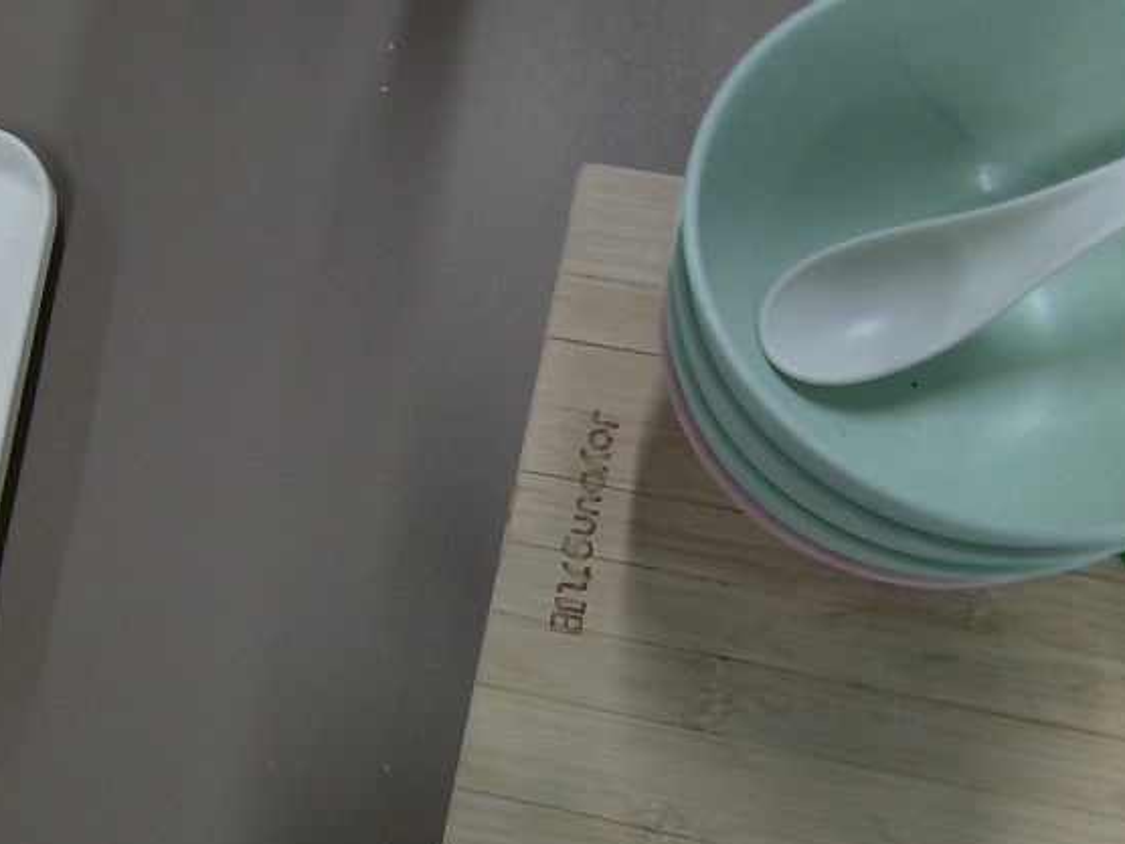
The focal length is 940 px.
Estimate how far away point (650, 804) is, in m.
0.275
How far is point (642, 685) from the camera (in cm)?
28.1
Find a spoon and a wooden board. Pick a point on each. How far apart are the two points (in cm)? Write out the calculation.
Spoon: pixel (873, 304), depth ≈ 22.8 cm
Wooden board: pixel (782, 764), depth ≈ 27.4 cm
Gap across the image ≈ 12.6 cm
Depth gap = 27.4 − 22.8 = 4.6 cm
Distance = √(gap across the image² + depth gap²) = √(12.6² + 4.6²) = 13.4 cm
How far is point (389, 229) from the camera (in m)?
0.332
